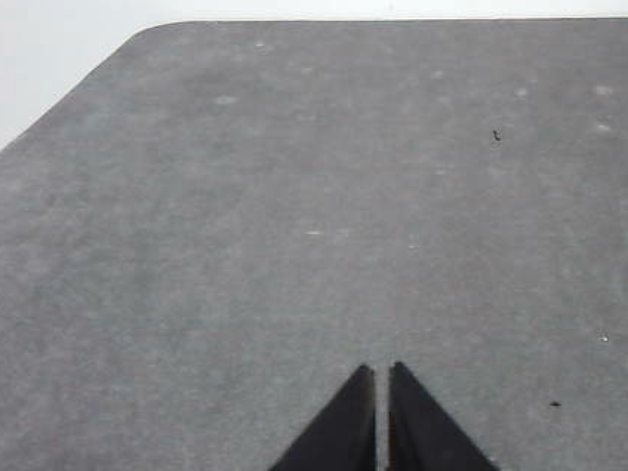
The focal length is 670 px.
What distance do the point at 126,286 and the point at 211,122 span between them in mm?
194

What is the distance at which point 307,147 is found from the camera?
18.17 inches

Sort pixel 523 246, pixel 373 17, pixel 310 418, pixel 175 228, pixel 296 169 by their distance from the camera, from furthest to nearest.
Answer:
1. pixel 373 17
2. pixel 296 169
3. pixel 175 228
4. pixel 523 246
5. pixel 310 418

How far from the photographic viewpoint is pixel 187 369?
0.294 metres

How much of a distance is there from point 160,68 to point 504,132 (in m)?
0.317

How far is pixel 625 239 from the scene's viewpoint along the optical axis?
0.347 metres

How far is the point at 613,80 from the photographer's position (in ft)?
1.729

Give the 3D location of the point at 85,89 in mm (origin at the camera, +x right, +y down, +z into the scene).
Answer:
(-188, -121, 579)

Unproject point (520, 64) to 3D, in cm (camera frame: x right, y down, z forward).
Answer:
(18.0, -15.0, 57.1)

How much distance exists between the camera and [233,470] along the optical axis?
24.9 cm

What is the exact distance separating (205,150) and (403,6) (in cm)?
31.8

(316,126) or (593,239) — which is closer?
(593,239)

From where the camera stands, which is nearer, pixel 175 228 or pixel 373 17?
pixel 175 228

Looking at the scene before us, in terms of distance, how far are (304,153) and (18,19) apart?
434mm

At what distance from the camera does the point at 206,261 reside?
0.357 m

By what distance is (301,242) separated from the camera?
36.6cm

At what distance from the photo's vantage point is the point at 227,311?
1.058 ft

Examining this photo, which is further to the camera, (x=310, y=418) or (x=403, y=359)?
(x=403, y=359)

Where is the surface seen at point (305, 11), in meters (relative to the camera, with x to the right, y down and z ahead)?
(-0.008, -0.230, 0.689)

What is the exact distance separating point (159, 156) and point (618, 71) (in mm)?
376

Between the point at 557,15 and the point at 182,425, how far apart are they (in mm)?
576

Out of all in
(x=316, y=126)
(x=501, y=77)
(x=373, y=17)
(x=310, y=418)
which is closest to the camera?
(x=310, y=418)

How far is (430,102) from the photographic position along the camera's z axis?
0.511 meters
